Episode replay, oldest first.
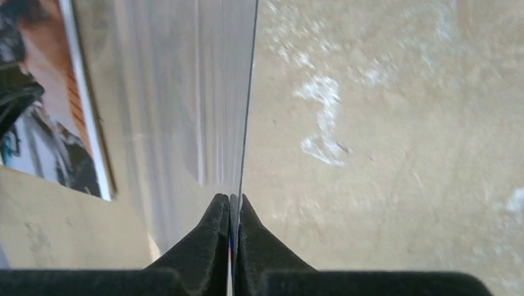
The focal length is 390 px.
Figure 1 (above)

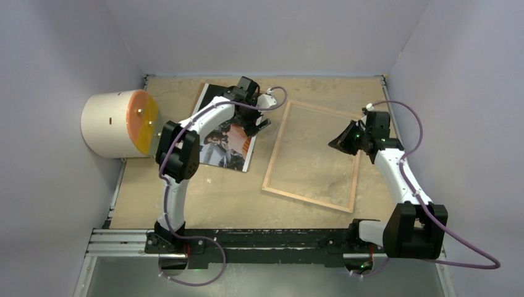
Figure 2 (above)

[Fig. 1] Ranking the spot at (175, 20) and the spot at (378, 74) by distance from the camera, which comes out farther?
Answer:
The spot at (175, 20).
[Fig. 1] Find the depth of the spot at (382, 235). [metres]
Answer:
0.263 m.
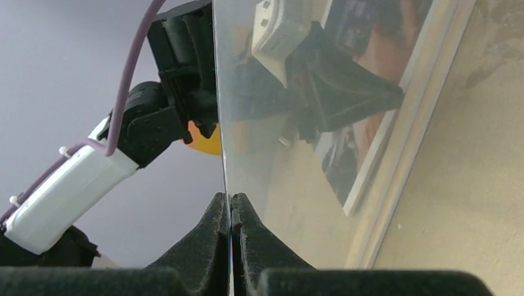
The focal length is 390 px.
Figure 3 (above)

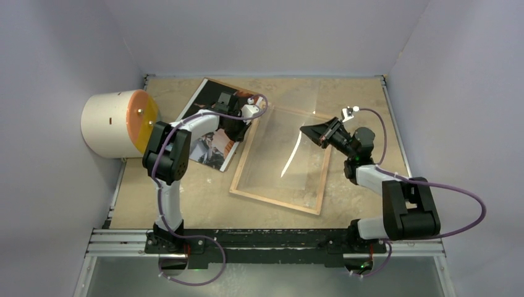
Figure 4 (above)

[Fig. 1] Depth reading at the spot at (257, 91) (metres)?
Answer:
0.283 m.
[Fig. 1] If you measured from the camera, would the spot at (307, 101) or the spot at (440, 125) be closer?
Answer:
The spot at (440, 125).
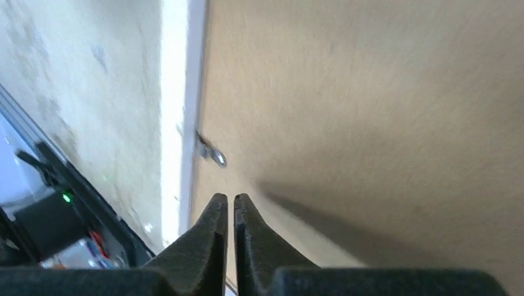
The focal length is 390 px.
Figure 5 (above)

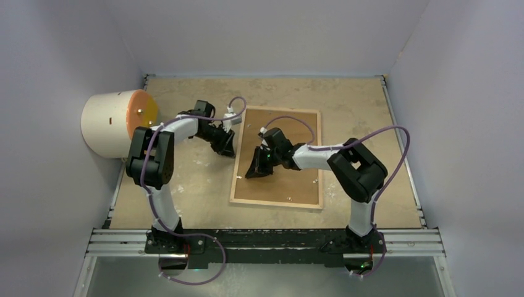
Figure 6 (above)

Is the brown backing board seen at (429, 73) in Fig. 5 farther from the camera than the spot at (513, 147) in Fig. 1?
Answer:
No.
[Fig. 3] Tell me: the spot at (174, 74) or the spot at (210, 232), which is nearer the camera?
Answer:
The spot at (210, 232).
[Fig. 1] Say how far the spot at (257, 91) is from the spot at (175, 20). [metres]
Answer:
0.091 m.
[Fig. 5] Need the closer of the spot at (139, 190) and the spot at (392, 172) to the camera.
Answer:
The spot at (392, 172).
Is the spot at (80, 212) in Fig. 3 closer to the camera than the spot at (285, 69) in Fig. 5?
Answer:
No.
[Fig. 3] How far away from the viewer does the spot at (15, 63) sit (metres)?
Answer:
0.744 m.
